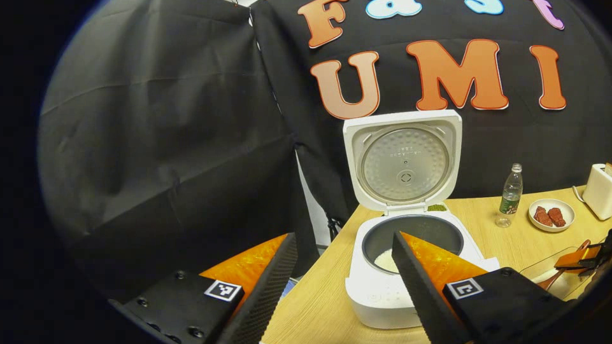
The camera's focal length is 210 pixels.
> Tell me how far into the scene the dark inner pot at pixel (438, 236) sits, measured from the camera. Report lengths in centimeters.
37.6 cm
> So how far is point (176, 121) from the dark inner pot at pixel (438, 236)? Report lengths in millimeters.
828 mm
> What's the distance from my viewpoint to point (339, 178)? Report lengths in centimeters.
104.1 cm
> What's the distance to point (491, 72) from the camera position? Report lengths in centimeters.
37.6 cm
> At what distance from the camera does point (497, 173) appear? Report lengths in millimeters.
497 mm
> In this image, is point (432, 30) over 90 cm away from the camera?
no
